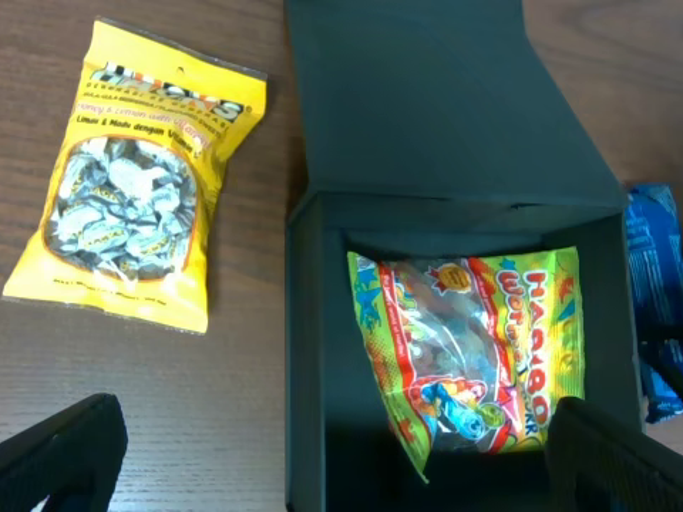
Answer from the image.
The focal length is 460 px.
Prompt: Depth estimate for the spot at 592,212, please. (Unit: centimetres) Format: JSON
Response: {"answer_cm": 28.5}

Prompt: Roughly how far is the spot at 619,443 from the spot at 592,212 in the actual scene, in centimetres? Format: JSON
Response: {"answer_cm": 24.6}

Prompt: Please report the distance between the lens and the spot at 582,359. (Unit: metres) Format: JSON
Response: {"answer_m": 0.306}

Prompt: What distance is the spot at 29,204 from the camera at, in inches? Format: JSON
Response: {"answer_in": 10.5}

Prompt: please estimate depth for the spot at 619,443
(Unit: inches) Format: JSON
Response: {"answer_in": 2.8}

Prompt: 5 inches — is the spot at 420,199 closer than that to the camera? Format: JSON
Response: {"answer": false}

